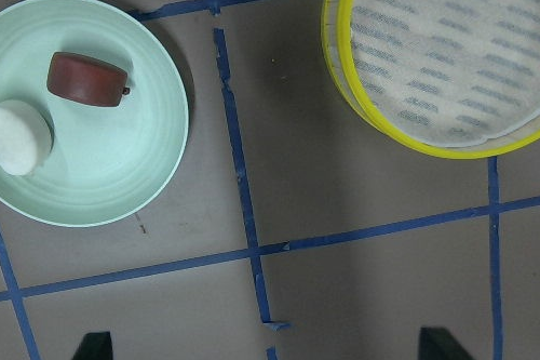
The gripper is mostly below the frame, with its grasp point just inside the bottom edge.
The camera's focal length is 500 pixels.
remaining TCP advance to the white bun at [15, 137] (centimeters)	26
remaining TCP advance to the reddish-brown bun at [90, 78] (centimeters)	25
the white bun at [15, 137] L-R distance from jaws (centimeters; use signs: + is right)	-19
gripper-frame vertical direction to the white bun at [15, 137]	up
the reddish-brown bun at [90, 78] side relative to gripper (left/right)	left
